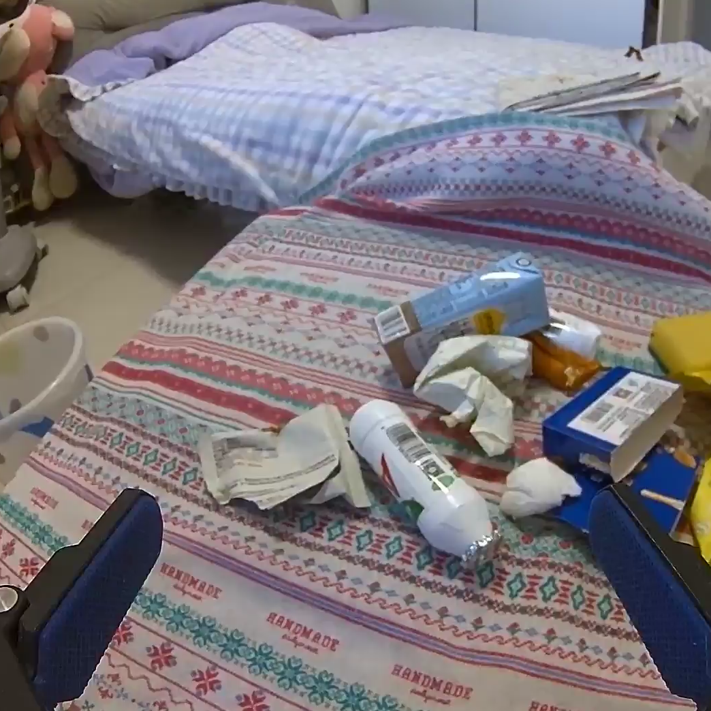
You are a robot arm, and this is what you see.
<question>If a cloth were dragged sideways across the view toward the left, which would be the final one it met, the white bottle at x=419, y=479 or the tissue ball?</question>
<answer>the white bottle</answer>
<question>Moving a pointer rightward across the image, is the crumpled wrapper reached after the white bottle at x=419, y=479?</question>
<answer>no</answer>
